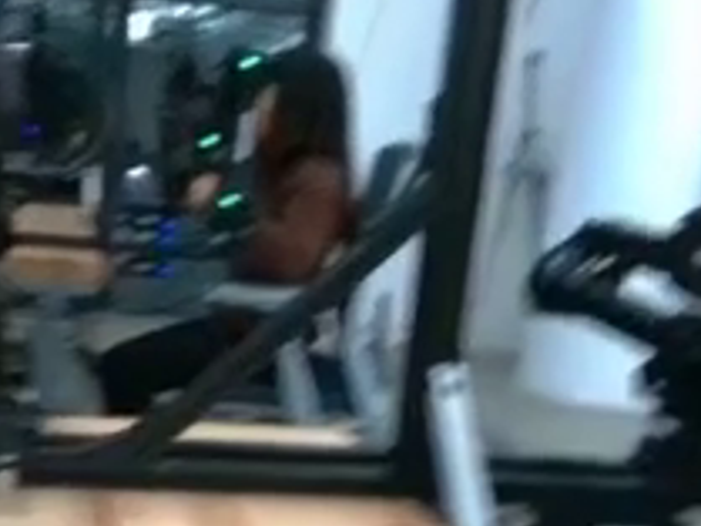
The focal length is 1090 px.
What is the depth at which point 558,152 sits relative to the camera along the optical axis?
15.571ft

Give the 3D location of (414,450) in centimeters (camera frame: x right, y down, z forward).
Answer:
(4.8, 14.6, 84.0)

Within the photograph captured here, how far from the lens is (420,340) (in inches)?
32.74

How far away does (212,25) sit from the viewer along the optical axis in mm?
4501

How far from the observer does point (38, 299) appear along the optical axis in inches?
82.17

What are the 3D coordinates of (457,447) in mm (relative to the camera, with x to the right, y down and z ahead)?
(77, 136, 797)

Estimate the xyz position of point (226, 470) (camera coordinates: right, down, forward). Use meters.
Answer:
(-0.094, 0.156, 0.800)

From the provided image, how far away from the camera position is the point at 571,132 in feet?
15.45

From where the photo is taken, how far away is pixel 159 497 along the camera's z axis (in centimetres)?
76.4

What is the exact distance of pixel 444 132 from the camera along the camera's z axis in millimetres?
822

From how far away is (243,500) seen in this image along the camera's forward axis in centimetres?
78.1

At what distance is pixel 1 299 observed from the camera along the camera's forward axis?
717mm
